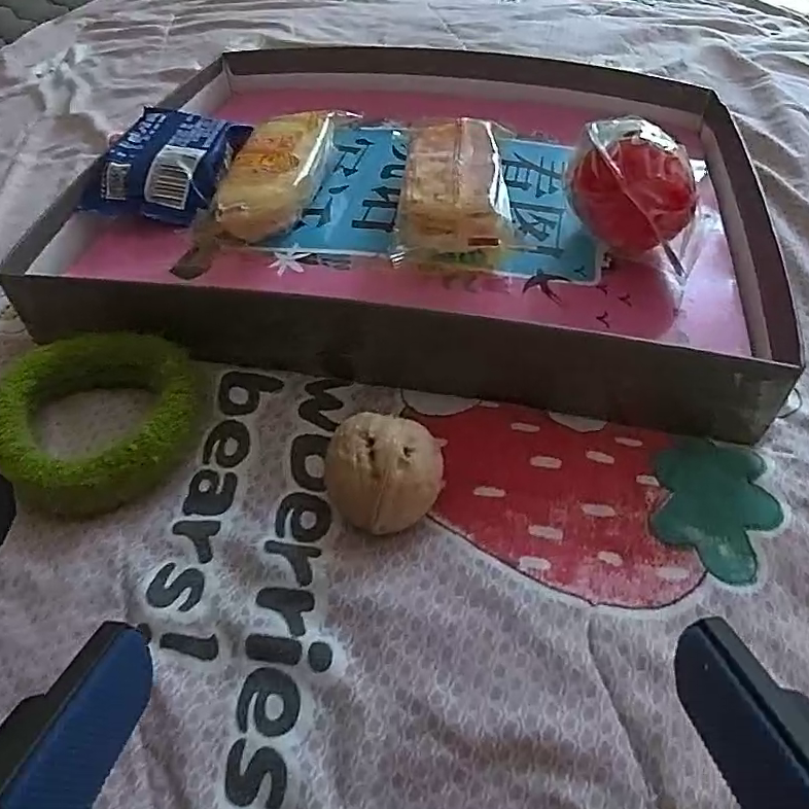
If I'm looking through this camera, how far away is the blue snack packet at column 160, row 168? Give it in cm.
25.2 cm

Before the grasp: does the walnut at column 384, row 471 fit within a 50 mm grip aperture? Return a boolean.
true

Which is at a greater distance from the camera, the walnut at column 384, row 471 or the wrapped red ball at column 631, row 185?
the wrapped red ball

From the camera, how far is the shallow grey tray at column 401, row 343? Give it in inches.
7.7 in

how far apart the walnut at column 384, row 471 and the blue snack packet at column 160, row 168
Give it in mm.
193 mm

